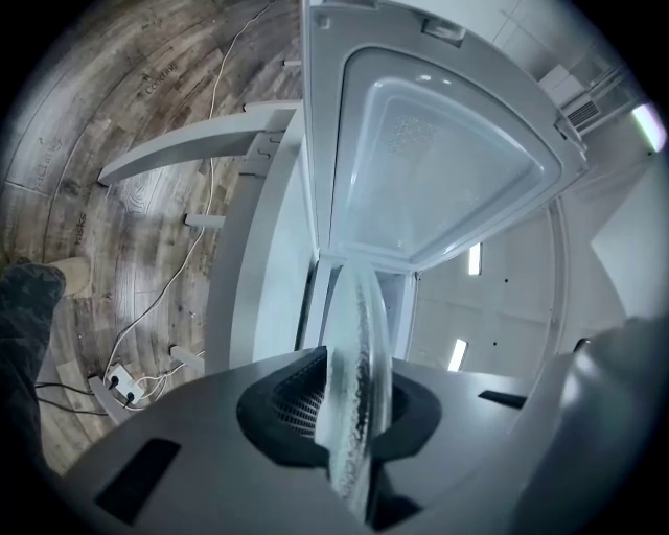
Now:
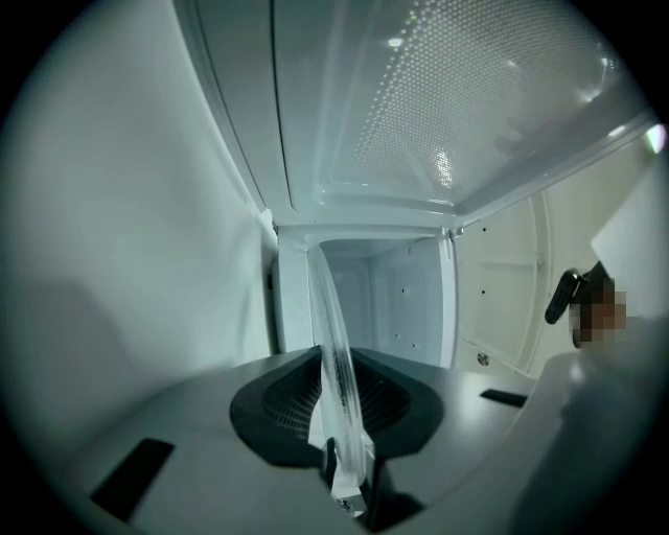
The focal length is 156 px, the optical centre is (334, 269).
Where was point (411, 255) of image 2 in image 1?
[393, 284]
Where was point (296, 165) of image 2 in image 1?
[333, 238]
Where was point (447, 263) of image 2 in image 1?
[410, 292]
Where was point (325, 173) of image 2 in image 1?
[344, 241]
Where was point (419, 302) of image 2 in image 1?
[393, 315]
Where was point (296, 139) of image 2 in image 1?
[335, 232]
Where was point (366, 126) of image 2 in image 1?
[358, 231]
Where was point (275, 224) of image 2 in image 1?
[319, 253]
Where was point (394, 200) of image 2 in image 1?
[374, 253]
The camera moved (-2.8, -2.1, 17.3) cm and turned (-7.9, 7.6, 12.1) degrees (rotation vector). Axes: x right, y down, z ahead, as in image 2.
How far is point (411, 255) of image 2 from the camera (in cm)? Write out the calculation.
In image 1: (393, 284)
Lens distortion: small
With the camera's turn undone = (393, 284) rotated by (7.9, -7.6, -12.1) degrees = (370, 252)
Disparity in x = 370 - 411 = -41 px
Pixels from centre = 370 - 334 = 36 px
Depth = (focal length * move right - pixels from centre * move ahead) / disparity = (156 * (-2.8) - 36 * 17.3) / (-41) = (-436.8 - 622.8) / (-41) = -1059.6 / (-41) = 25.8 cm
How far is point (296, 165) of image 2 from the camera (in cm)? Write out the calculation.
In image 1: (333, 238)
Lens distortion: too large to triangulate
Depth: about 8.6 cm
